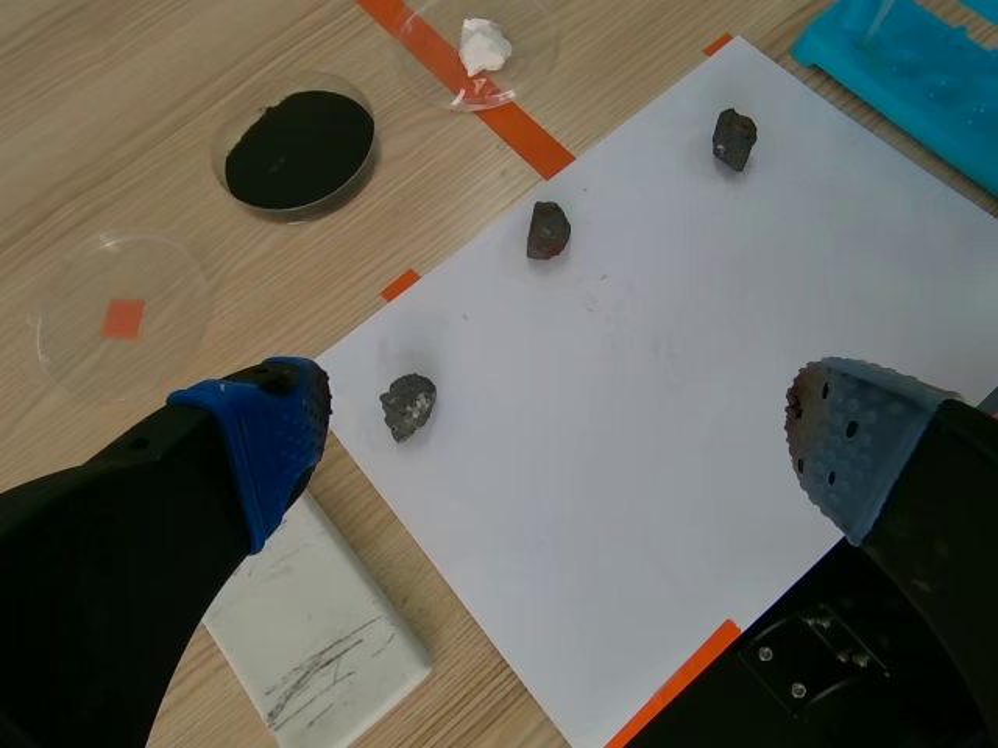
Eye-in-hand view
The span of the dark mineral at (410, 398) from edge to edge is 2.6 centimetres.
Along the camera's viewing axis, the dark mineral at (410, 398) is 26.2 centimetres out.
